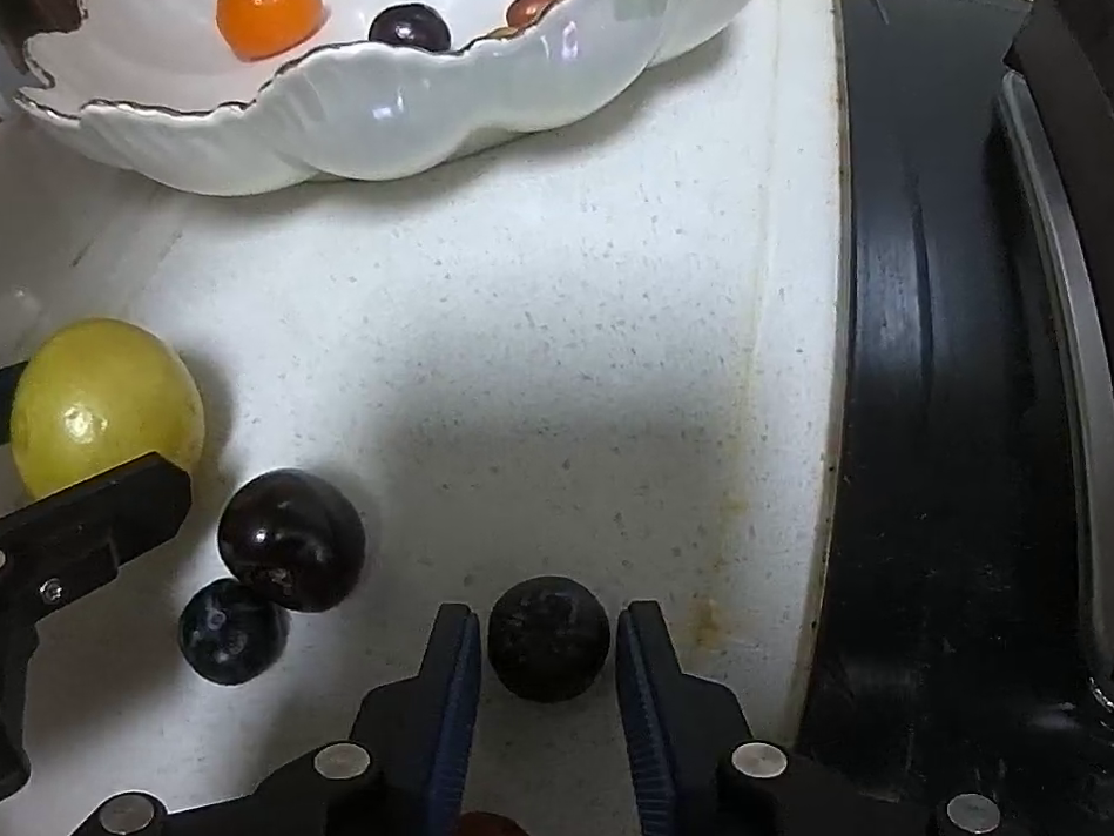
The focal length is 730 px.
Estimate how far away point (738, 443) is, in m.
0.15
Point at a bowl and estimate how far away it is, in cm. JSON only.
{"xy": [420, 115], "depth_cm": 15.1}
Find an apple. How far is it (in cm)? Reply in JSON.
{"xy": [106, 411], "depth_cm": 12.9}
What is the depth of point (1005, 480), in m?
0.13
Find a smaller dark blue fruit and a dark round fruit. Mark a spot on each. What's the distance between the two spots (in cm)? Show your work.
Smaller dark blue fruit: at (233, 632), depth ≈ 12.9 cm
Dark round fruit: at (549, 638), depth ≈ 11.9 cm
Difference across the image ≈ 6.2 cm
Depth difference = 12.9 - 11.9 = 1.0 cm
Straight-line distance = sqrt(difference across the image^2 + depth difference^2) = sqrt(6.2^2 + 1.0^2) = 6.3 cm
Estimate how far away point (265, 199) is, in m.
0.22
